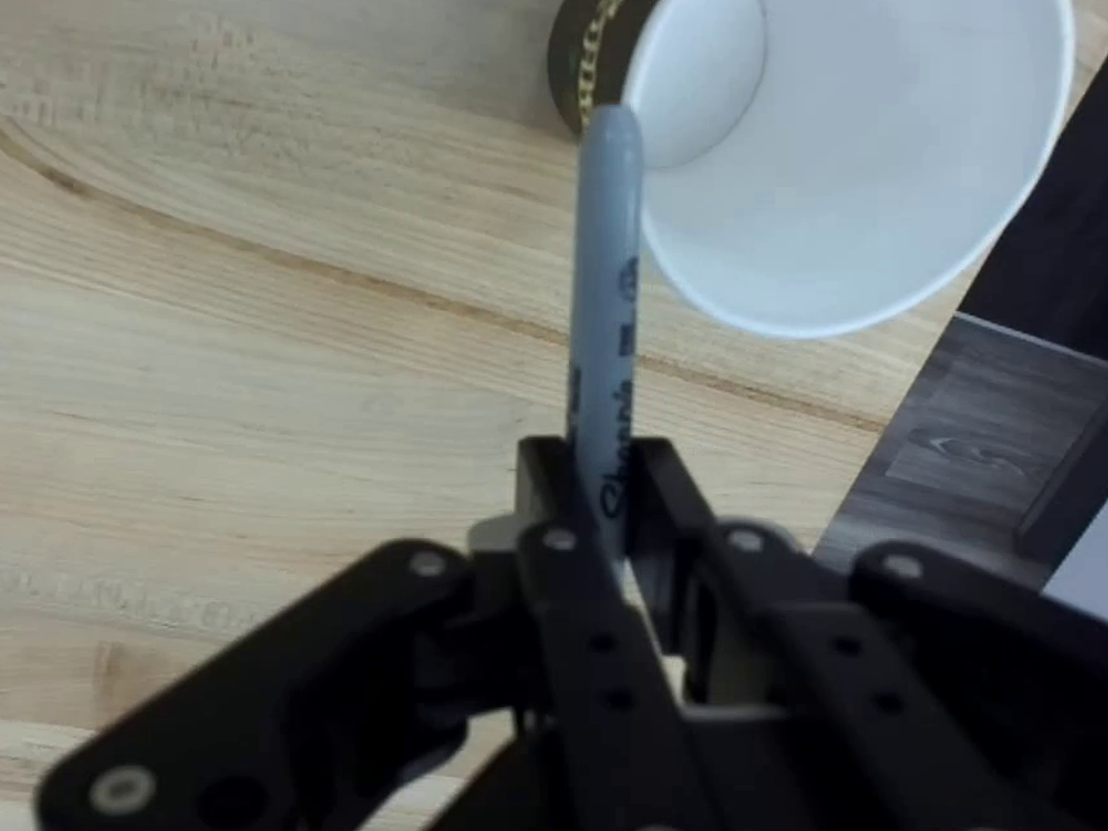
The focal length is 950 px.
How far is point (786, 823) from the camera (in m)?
0.08
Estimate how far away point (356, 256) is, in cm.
28.7
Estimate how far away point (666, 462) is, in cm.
15.6
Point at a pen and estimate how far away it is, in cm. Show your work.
Location: (605, 287)
Edge pixels: (571, 336), (635, 338)
Span in the image = sqrt((635 - 571)^2 + (338 - 336)^2) = 64 px
Physical span ≈ 1.1 cm
Depth = focal length * physical span / span in the image = 950 * 1.1 / 64 = 16.3 cm
